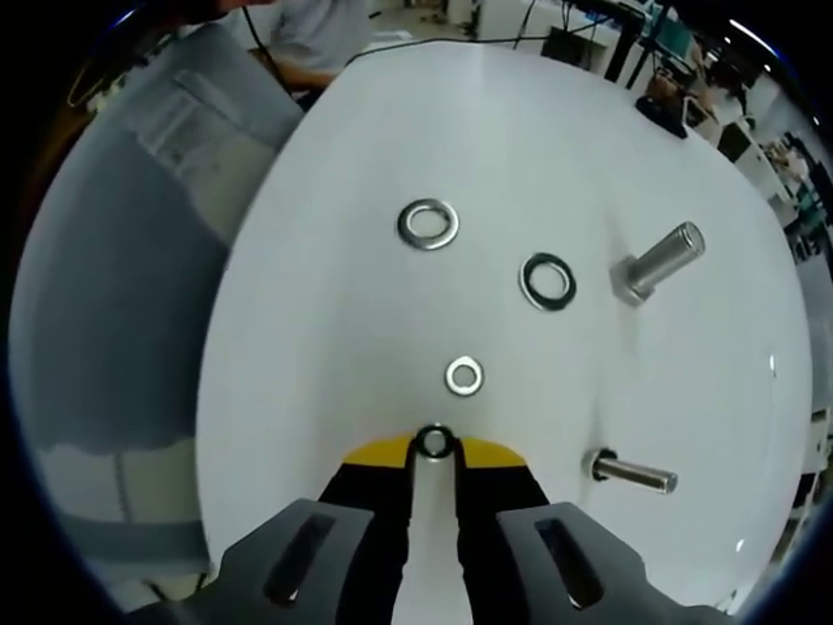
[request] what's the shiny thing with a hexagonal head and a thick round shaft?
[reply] it's a metal bolt.
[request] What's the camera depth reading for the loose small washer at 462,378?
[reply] 129 millimeters.
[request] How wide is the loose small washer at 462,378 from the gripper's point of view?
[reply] 19 millimeters.
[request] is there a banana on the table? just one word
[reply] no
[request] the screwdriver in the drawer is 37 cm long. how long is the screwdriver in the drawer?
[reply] it's 37 cm long.
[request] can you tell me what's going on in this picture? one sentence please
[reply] a gripper with yellow-tipped fingers is holding a small metal ring over a white table, with some washers and bolts lying around.
